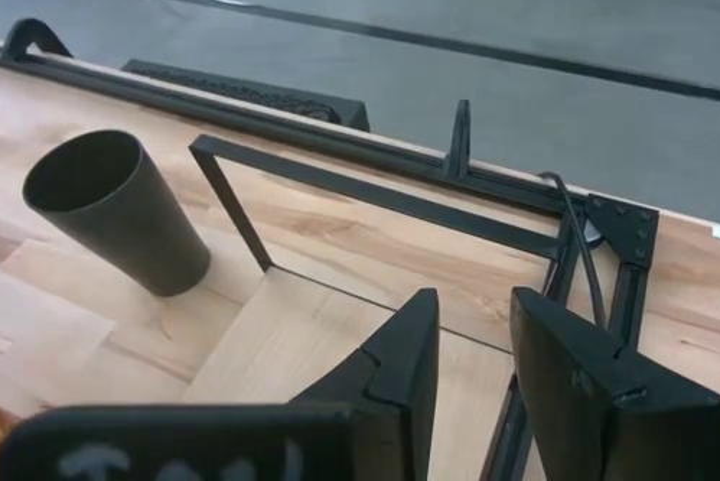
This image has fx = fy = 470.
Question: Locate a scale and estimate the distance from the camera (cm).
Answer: I don't see a scale.

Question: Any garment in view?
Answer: no

